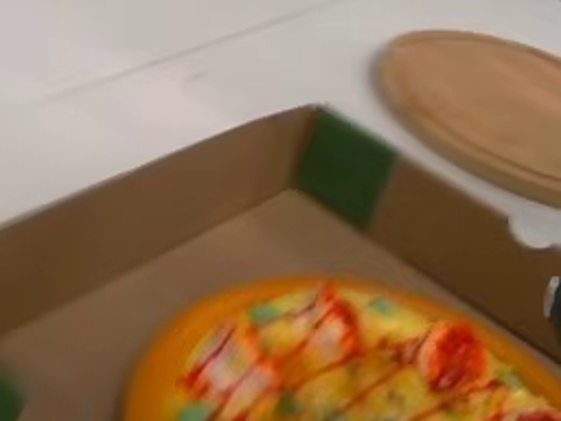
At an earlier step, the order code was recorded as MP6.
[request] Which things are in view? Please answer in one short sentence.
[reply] A pizza in an open cardboard box and part of a wooden board are on a white surface.
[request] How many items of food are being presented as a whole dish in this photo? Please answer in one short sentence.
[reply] There is one such dish in view.
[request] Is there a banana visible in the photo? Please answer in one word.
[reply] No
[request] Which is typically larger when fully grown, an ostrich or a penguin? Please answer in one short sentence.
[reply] An ostrich is typically larger than a penguin.
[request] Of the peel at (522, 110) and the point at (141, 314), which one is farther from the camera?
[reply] The peel at (522, 110).
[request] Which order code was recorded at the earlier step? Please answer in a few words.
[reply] Order code MP6
